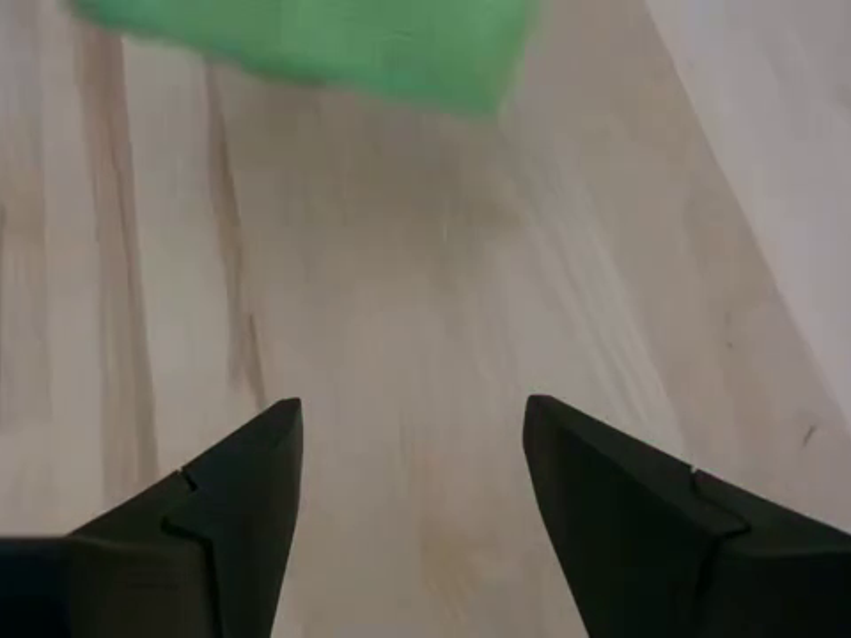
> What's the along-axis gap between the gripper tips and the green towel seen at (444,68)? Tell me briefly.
The green towel seen at (444,68) is 6.8 inches ahead.
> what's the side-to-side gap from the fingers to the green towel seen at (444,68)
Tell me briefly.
Maybe 1.0 inches to the right.
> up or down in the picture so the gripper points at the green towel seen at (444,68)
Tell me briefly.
Should be up.
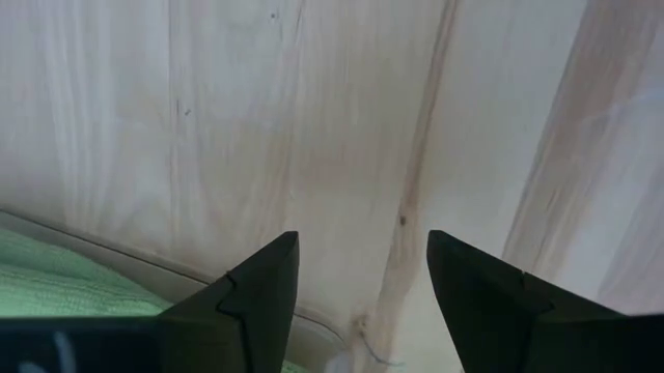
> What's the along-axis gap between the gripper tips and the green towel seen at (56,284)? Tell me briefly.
The green towel seen at (56,284) is 0.4 inches ahead.
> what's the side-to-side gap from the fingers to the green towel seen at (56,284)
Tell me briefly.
Maybe 4.5 inches to the left.
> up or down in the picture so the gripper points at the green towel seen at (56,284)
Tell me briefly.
Should be down.
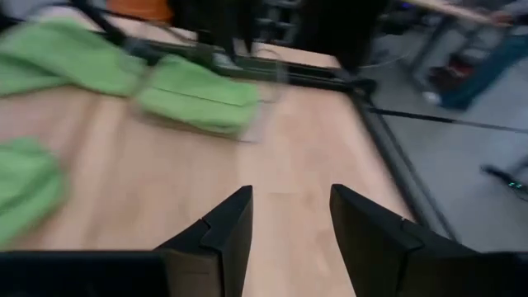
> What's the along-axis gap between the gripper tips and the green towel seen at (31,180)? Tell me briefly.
The green towel seen at (31,180) is 7.7 inches ahead.
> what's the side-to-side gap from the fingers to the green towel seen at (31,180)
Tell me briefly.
Maybe 11.8 inches to the left.
